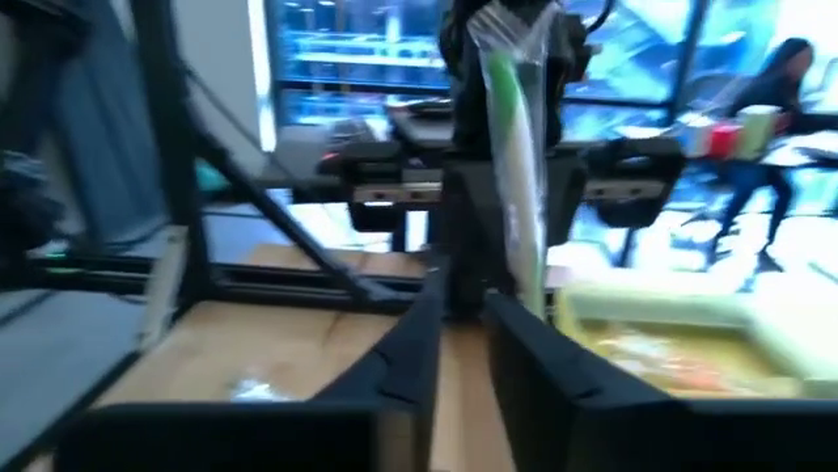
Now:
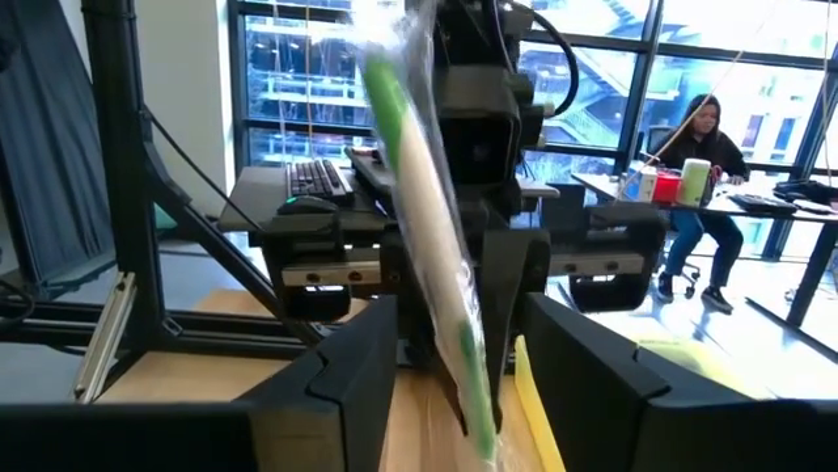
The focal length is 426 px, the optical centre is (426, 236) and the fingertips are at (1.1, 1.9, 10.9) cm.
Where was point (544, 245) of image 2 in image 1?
[582, 174]
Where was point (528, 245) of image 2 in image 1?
[570, 173]
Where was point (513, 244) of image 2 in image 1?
[560, 175]
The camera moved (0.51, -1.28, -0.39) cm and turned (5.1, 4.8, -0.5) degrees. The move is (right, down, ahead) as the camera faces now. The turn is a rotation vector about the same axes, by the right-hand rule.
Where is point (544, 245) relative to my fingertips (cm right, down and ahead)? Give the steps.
Match in image 1: (582, 174)
Lens distortion: small
Corrected for the turn = (582, 174) rotated by (-5.1, -4.8, 0.5) degrees = (542, 215)
Parallax in y = 215 − 245 = -30 px
Pixels from centre = 215 − 236 = -21 px
Depth = (focal length × move down − pixels from centre × move ahead) / parallax = (426 × (-1.28) − (-21) × (-0.39)) / (-30) = (-545.28 − 8.19) / (-30) = -553.47 / (-30) = 18.4 cm
Right of the camera = (x − centre x) × depth / focal length = (544 − 426) × 18.4 / 426 = 5.1 cm
Down from the camera = (y − centre y) × depth / focal length = (245 − 236) × 18.4 / 426 = 0.4 cm
From the fingertips = (right, down, depth) − fingertips = (5.1, 0.4, 18.4) − (1.1, 1.9, 10.9) = (4.0, -1.5, 7.5) cm
Between the fingers? no
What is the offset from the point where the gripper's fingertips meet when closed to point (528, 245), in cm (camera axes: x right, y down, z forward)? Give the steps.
Match in image 1: (570, 173)
Lens distortion: small
Corrected for the turn = (570, 173) rotated by (-5.1, -4.8, 0.5) degrees = (531, 213)
Parallax in y = 213 − 245 = -32 px
Pixels from centre = 213 − 236 = -23 px
Depth = (focal length × move down − pixels from centre × move ahead) / parallax = (426 × (-1.28) − (-23) × (-0.39)) / (-32) = (-545.28 − 8.97) / (-32) = -554.25 / (-32) = 17.3 cm
Right of the camera = (x − centre x) × depth / focal length = (528 − 426) × 17.3 / 426 = 4.1 cm
Down from the camera = (y − centre y) × depth / focal length = (245 − 236) × 17.3 / 426 = 0.4 cm
From the fingertips = (right, down, depth) − fingertips = (4.1, 0.4, 17.3) − (1.1, 1.9, 10.9) = (3.0, -1.5, 6.4) cm
Between the fingers? no
